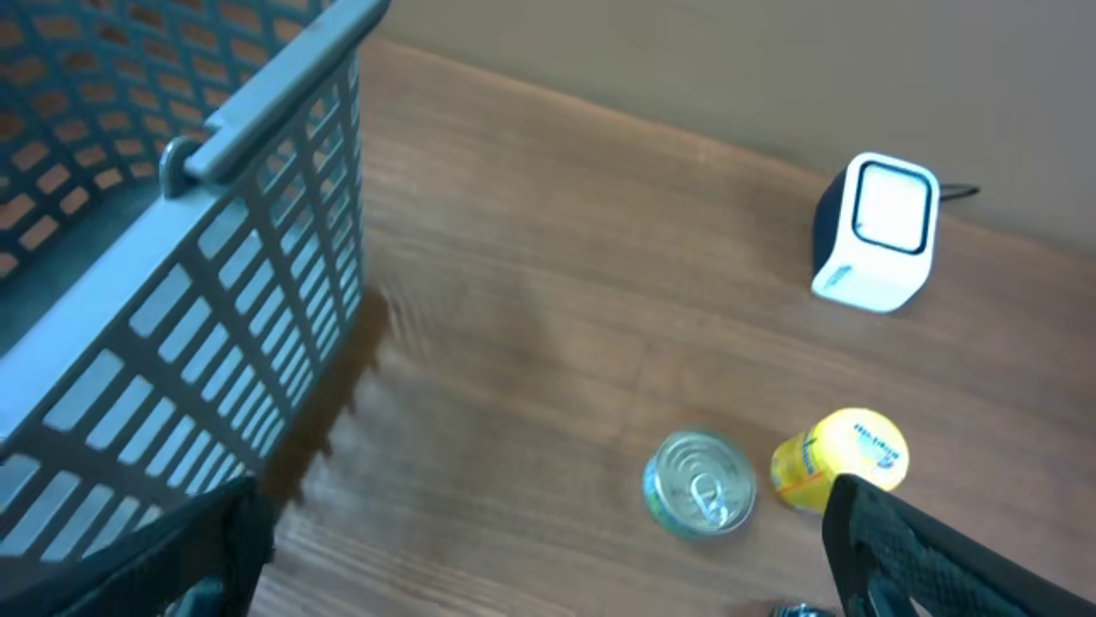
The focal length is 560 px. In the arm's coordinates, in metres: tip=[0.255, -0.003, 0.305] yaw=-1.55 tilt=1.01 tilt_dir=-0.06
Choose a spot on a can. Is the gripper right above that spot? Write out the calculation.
Can: at (697, 477)
Where the gripper would land: (477, 609)
Offset right in the image ~ 0.151 m
Offset up in the image ~ 0.086 m
Image right, in the arm's axes = (cos(yaw), sin(yaw)) = (cos(-1.55), sin(-1.55)) = (0.021, -1.000)
Image up, in the arm's axes = (-sin(yaw), cos(yaw)) = (1.000, 0.021)
Move = offset right * image right + offset up * image up = 0.151 * (0.021, -1.000) + 0.086 * (1.000, 0.021) = (0.089, -0.149) m
Target = tip + move = (0.255, -0.003) + (0.089, -0.149) = (0.344, -0.152) m
Distance to move = sqrt(0.089**2 + (-0.149)**2) = 0.174 m
Lined up (within 0.02 m)? 0.174 >= 0.02, so no
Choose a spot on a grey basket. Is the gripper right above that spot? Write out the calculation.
Grey basket: at (180, 292)
Where the gripper would land: (477, 609)
Offset right in the image ~ -0.121 m
Offset up in the image ~ 0.087 m
Image right, in the arm's axes = (cos(yaw), sin(yaw)) = (cos(-1.55), sin(-1.55)) = (0.021, -1.000)
Image up, in the arm's axes = (-sin(yaw), cos(yaw)) = (1.000, 0.021)
Move = offset right * image right + offset up * image up = -0.121 * (0.021, -1.000) + 0.087 * (1.000, 0.021) = (0.084, 0.123) m
Target = tip + move = (0.255, -0.003) + (0.084, 0.123) = (0.339, 0.120) m
Distance to move = sqrt(0.084**2 + 0.123**2) = 0.149 m
Lined up (within 0.02 m)? 0.149 >= 0.02, so no
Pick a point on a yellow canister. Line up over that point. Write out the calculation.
Yellow canister: at (853, 444)
Where the gripper would land: (477, 609)
Offset right in the image ~ 0.234 m
Offset up in the image ~ 0.094 m
Image right, in the arm's axes = (cos(yaw), sin(yaw)) = (cos(-1.55), sin(-1.55)) = (0.021, -1.000)
Image up, in the arm's axes = (-sin(yaw), cos(yaw)) = (1.000, 0.021)
Move = offset right * image right + offset up * image up = 0.234 * (0.021, -1.000) + 0.094 * (1.000, 0.021) = (0.099, -0.232) m
Target = tip + move = (0.255, -0.003) + (0.099, -0.232) = (0.354, -0.235) m
Distance to move = sqrt(0.099**2 + (-0.232)**2) = 0.252 m
Lined up already (within 0.02 m)? 0.252 >= 0.02, so no
